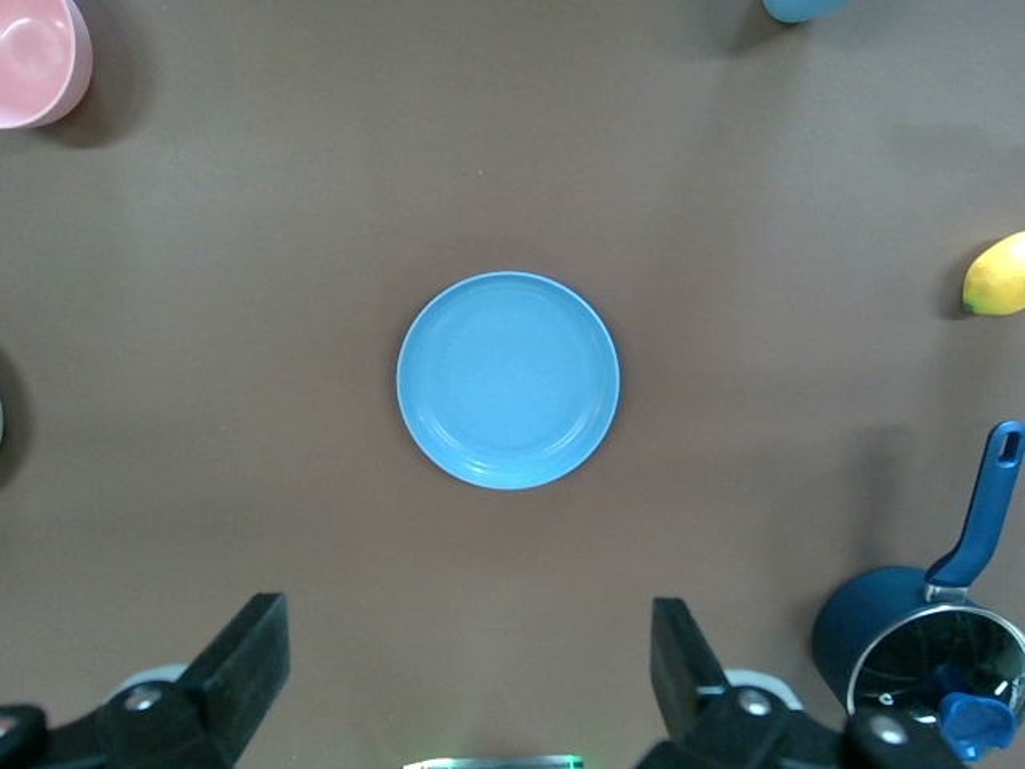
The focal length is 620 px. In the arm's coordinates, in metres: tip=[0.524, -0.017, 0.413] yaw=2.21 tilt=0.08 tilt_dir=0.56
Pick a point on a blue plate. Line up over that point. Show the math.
Blue plate: pixel (506, 359)
Going straight down, the gripper lands at: (502, 365)
Gap right in the image ≈ 0.004 m
Gap up in the image ≈ 0.006 m
Image right, in the arm's axes = (cos(yaw), sin(yaw)) = (cos(2.21), sin(2.21)) = (-0.597, 0.803)
Image up, in the arm's axes = (-sin(yaw), cos(yaw)) = (-0.803, -0.597)
Move = gap right × image right + gap up × image up = 0.004 × (-0.597, 0.803) + 0.006 × (-0.803, -0.597) = (-0.007, 0.000) m
Target = tip + move = (0.524, -0.017) + (-0.007, 0.000) = (0.517, -0.017) m
Length of the move = √((-0.007)² + 0.000²) = 0.007 m
Lined up to begin with (within 0.02 m)? 0.007 < 0.02, so yes
